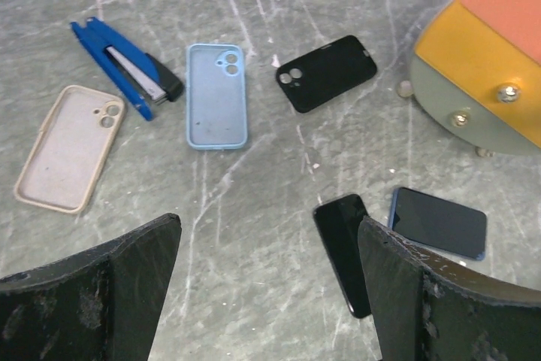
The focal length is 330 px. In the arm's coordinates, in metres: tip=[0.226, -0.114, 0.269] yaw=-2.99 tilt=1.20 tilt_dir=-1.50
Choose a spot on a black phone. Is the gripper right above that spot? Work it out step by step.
Black phone: pixel (345, 252)
Spot straight below the gripper: (232, 259)
Offset right in the image: about 0.140 m
Offset up in the image: about 0.012 m
Image right, in the arm's axes = (cos(yaw), sin(yaw)) = (cos(-2.99), sin(-2.99)) = (-0.989, -0.151)
Image up, in the arm's axes = (-sin(yaw), cos(yaw)) = (0.151, -0.989)
Move = offset right * image right + offset up * image up = 0.140 * (-0.989, -0.151) + 0.012 * (0.151, -0.989) = (-0.137, -0.033) m
New position = tip + move = (0.226, -0.114) + (-0.137, -0.033) = (0.089, -0.147) m
Length of the move = sqrt((-0.137)^2 + (-0.033)^2) = 0.141 m
Lined up (within 0.02 m)? 0.141 >= 0.02, so no
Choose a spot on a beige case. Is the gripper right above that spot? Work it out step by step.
Beige case: pixel (68, 147)
Spot straight below the gripper: (232, 259)
Offset right in the image: about -0.202 m
Offset up in the image: about 0.123 m
Image right, in the arm's axes = (cos(yaw), sin(yaw)) = (cos(-2.99), sin(-2.99)) = (-0.989, -0.151)
Image up, in the arm's axes = (-sin(yaw), cos(yaw)) = (0.151, -0.989)
Move = offset right * image right + offset up * image up = -0.202 * (-0.989, -0.151) + 0.123 * (0.151, -0.989) = (0.218, -0.091) m
New position = tip + move = (0.226, -0.114) + (0.218, -0.091) = (0.444, -0.205) m
Length of the move = sqrt(0.218^2 + (-0.091)^2) = 0.236 m
Lined up (within 0.02 m)? 0.236 >= 0.02, so no
